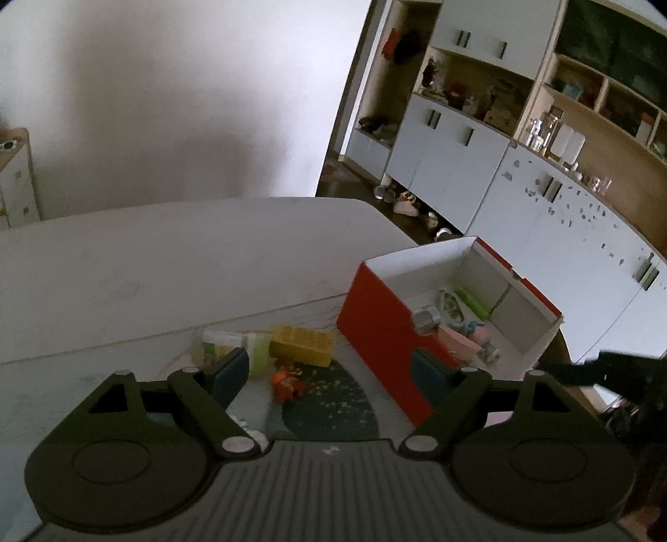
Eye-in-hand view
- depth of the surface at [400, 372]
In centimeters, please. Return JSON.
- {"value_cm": 32.1}
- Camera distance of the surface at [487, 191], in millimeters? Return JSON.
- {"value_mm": 1796}
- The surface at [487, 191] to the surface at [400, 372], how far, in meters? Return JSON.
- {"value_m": 1.888}
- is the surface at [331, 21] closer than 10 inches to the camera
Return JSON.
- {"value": false}
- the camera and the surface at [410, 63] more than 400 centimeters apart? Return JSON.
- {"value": false}
